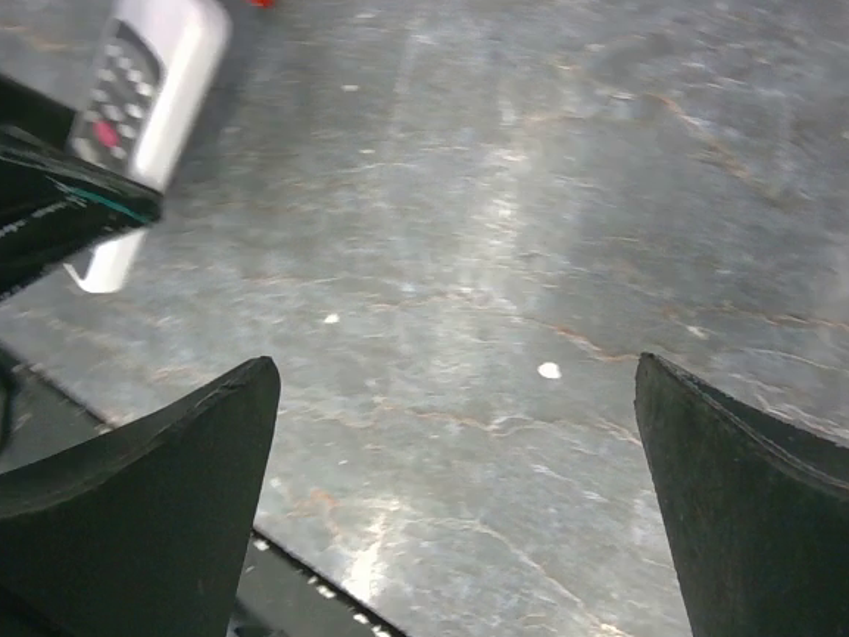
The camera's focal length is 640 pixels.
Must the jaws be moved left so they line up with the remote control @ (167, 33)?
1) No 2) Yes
2
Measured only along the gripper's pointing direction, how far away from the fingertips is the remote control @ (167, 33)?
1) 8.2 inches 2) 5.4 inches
2
